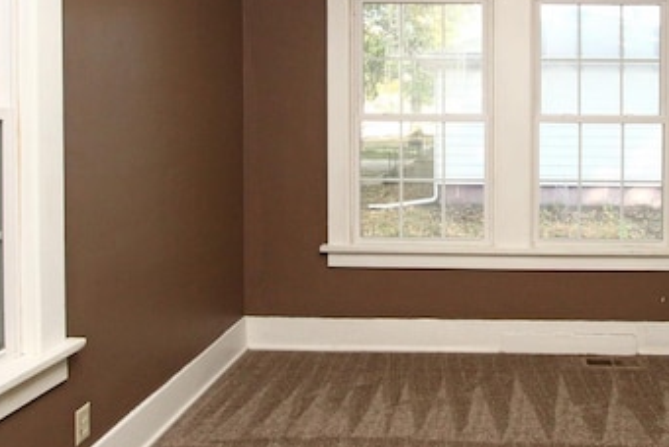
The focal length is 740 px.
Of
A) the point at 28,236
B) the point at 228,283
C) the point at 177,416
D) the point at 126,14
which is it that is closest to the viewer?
the point at 28,236

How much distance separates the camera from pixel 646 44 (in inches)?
161

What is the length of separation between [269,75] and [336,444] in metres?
2.19

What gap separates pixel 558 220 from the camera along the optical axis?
4244 millimetres

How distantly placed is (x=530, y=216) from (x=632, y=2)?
135 cm

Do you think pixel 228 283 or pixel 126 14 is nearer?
pixel 126 14

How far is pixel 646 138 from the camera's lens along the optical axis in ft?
13.6

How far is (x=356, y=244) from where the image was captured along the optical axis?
14.2 feet

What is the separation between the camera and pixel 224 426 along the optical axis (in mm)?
3237

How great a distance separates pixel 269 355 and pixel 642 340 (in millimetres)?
2119

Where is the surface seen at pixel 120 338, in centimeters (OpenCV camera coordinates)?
(-79, 42, 282)

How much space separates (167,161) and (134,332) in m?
0.74

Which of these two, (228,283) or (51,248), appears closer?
(51,248)

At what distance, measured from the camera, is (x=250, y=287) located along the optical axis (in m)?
4.40

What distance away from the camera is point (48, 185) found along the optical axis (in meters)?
2.26

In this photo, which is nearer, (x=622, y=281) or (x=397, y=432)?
(x=397, y=432)

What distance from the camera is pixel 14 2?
2.14 meters

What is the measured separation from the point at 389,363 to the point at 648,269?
1.57m

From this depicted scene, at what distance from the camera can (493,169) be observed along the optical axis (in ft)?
13.8

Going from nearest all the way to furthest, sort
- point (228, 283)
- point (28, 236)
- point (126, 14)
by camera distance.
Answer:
point (28, 236) < point (126, 14) < point (228, 283)

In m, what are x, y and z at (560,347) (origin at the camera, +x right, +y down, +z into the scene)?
(1.28, 0.70, 4.18)

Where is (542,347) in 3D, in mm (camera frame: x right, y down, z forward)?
(1183, 703, 4193)

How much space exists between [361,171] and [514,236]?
0.96 m
